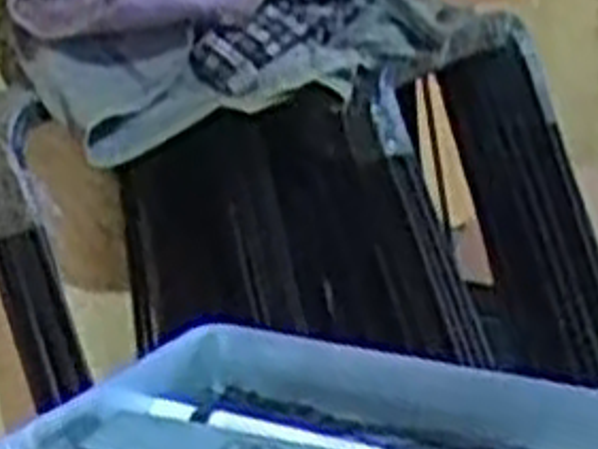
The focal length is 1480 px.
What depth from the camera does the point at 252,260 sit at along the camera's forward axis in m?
1.701

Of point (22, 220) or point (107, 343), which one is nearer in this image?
point (22, 220)

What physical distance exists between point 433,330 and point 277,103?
1.261ft

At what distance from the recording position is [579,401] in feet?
2.294

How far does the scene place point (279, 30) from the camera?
1.483 m

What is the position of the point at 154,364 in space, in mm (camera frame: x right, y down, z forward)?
(-79, 77, 812)

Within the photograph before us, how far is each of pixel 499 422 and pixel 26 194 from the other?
2.871 feet

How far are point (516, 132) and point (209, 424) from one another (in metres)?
1.099

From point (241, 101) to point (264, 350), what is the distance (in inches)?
28.75

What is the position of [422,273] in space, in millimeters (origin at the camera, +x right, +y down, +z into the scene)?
(141, 56, 1719)

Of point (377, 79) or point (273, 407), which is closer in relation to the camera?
point (273, 407)

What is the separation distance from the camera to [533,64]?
168.0cm

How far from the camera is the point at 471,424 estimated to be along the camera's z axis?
2.386 feet

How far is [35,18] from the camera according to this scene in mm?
1553

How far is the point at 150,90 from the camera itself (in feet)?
4.736

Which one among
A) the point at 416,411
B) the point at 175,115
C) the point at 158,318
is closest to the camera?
the point at 416,411

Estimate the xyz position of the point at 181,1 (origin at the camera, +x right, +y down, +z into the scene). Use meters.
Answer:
(-0.111, -0.212, 1.398)

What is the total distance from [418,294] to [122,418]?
1.031m

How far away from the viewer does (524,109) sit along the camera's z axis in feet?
5.661

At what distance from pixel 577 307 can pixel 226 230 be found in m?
0.465

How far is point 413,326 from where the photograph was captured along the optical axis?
1762 millimetres

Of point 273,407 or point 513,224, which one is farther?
point 513,224

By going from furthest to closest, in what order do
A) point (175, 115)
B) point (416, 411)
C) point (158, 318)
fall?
point (158, 318) → point (175, 115) → point (416, 411)
